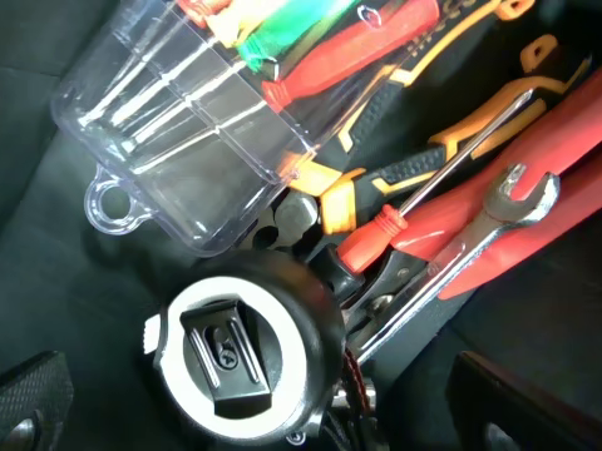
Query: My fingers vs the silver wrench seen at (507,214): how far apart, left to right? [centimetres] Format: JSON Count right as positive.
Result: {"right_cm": 7.0}
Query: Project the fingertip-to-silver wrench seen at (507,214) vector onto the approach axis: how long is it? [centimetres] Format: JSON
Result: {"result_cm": 3.3}
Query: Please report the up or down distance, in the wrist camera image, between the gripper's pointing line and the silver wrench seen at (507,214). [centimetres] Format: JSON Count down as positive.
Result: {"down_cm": -2.5}
